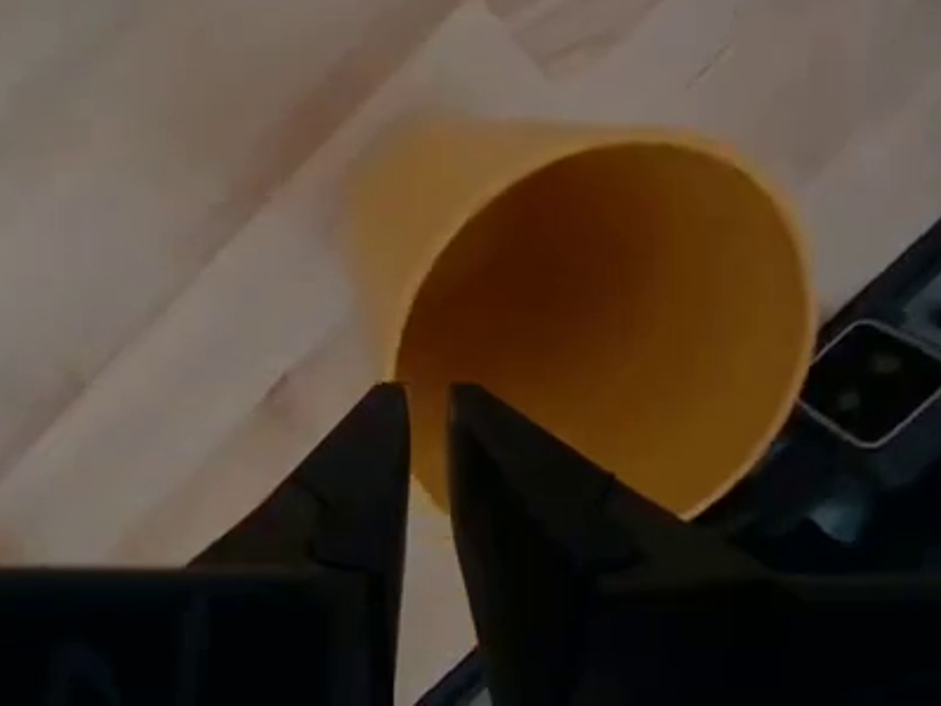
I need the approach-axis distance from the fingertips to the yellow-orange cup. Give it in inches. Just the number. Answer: 3.9
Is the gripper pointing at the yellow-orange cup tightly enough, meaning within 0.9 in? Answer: No
